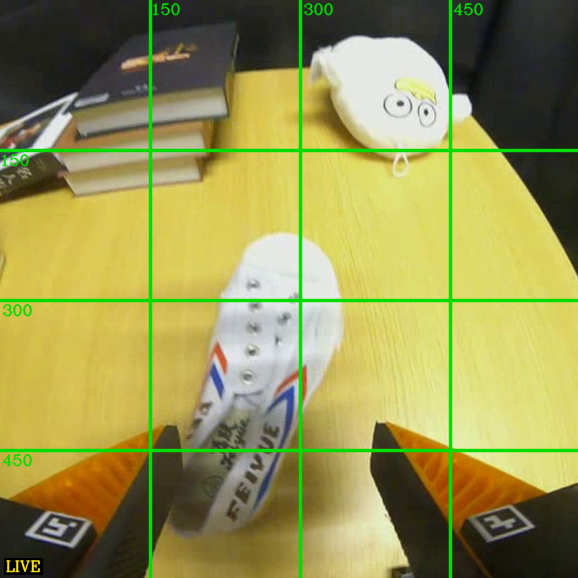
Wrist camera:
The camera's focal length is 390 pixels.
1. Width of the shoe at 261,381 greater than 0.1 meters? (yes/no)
No.
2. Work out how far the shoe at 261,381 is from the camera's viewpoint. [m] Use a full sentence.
The camera sees the shoe at 261,381 at a depth of 0.234 meters.
